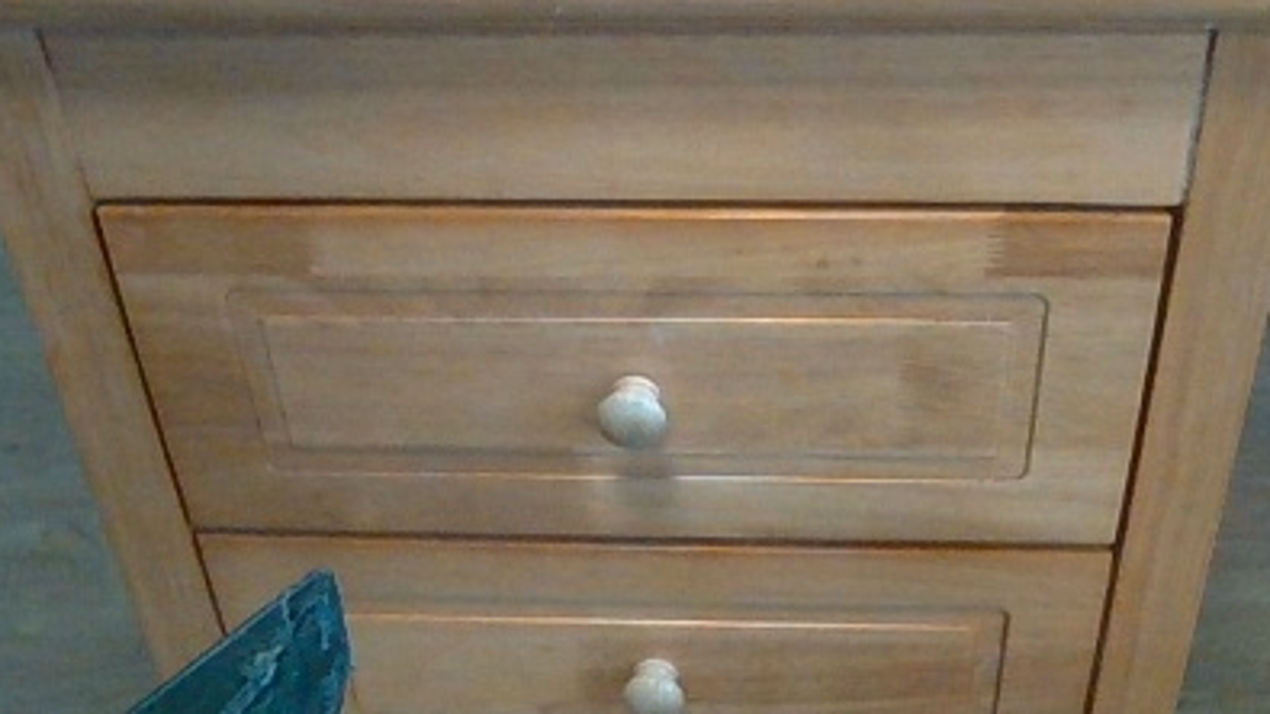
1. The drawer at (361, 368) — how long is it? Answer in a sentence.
It's 0.368 m long.
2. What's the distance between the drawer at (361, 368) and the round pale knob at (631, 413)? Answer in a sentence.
My estimate is 0.102 m.
